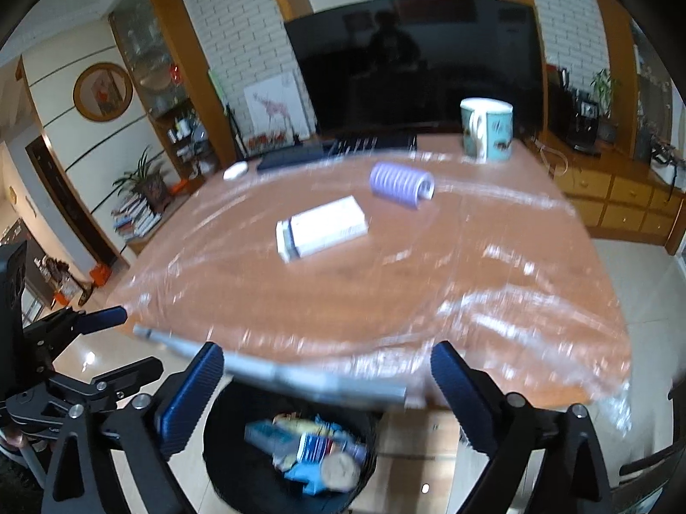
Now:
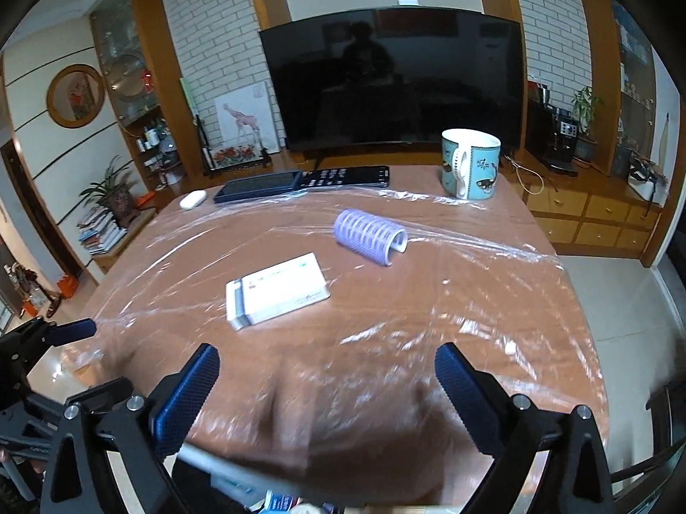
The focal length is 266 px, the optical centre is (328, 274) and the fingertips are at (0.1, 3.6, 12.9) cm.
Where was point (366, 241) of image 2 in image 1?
[398, 188]
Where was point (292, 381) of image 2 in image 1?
[338, 295]
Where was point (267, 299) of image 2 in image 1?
[313, 233]
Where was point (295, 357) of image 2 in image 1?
[340, 277]
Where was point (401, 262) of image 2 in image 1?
[429, 207]
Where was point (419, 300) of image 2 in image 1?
[447, 232]
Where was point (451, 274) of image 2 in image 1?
[473, 213]
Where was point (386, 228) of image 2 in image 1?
[414, 175]
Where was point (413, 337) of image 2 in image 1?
[443, 257]
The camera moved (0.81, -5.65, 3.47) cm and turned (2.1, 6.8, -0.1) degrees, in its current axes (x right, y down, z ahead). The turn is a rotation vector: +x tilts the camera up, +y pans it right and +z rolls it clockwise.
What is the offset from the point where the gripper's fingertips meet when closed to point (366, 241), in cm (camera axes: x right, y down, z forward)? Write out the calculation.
Same point in image 1: (398, 188)
Lens distortion: too large to triangulate
Depth ≈ 25.8 cm
Right of the camera = (x − centre x) × depth / focal length = (366 − 328) × 25.8 / 266 = 3.7 cm
Down from the camera = (y − centre y) × depth / focal length = (241 − 274) × 25.8 / 266 = -3.2 cm
From the fingertips = (right, down, depth) − fingertips = (3.7, -3.2, 25.8) − (0.1, 3.6, 12.9) = (3.6, -6.8, 12.9) cm
Is that point where the fingertips would close? no
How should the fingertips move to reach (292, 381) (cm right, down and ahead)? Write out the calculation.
Same point in image 1: (338, 295)
Lens distortion: too large to triangulate
Depth ≈ 19.4 cm
Right of the camera ≈ -2.8 cm
Down from the camera ≈ 8.4 cm
From the fingertips = (right, down, depth) − fingertips = (-2.8, 8.4, 19.4) − (0.1, 3.6, 12.9) = (-2.9, 4.8, 6.5) cm
Is that point where the fingertips would close? no
